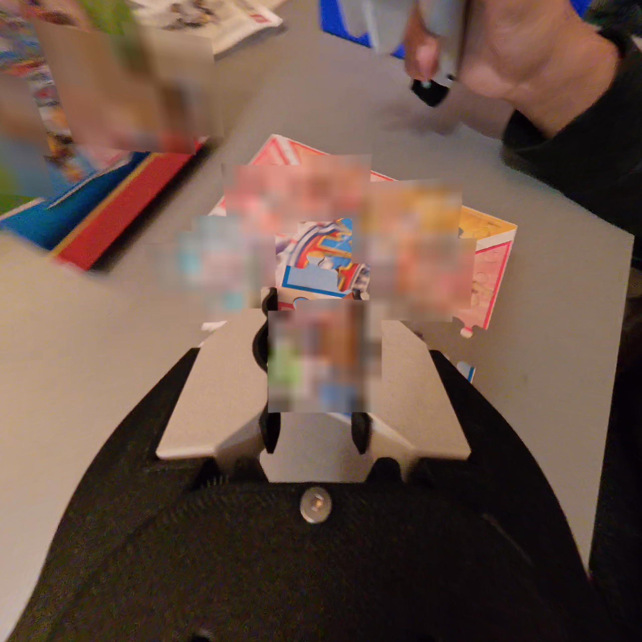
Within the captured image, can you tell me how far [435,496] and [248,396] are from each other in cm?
5.1

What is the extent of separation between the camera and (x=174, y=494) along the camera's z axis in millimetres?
55

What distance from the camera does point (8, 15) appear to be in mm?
151

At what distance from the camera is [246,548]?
45mm

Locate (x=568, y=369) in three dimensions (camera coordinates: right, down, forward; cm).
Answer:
(19.4, 3.8, 21.2)

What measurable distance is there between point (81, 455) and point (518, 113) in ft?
1.499

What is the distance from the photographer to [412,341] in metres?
0.098

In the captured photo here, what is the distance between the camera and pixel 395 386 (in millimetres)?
80

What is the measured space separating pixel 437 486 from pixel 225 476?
49 mm

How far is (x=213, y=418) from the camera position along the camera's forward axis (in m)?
0.070

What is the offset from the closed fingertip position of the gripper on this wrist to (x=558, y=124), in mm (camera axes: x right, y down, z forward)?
(203, -154, 77)

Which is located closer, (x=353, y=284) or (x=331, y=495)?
(x=331, y=495)

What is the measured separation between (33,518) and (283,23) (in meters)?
0.569

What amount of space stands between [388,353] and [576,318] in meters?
0.235

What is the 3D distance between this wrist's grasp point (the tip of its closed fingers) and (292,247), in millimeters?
107

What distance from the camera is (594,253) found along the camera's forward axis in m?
0.250

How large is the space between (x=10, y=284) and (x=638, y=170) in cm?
52.3

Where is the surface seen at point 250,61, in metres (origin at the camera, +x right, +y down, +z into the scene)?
(-0.087, -0.319, 0.331)

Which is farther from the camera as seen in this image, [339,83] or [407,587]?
[339,83]

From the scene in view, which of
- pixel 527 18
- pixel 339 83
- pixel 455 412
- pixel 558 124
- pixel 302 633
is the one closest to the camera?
pixel 302 633

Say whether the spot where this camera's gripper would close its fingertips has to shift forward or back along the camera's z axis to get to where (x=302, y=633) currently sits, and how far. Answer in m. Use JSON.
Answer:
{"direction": "back", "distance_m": 0.116}

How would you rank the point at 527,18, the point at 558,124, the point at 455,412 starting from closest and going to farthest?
the point at 455,412 < the point at 527,18 < the point at 558,124

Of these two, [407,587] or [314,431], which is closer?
[407,587]

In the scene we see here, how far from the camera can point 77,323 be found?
0.213 m

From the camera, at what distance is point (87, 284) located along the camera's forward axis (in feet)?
0.737

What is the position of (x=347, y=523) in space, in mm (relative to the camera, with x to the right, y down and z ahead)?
(5, 36, 48)

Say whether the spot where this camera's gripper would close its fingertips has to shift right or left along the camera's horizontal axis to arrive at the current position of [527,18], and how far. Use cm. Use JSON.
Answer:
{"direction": "right", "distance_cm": 13.0}
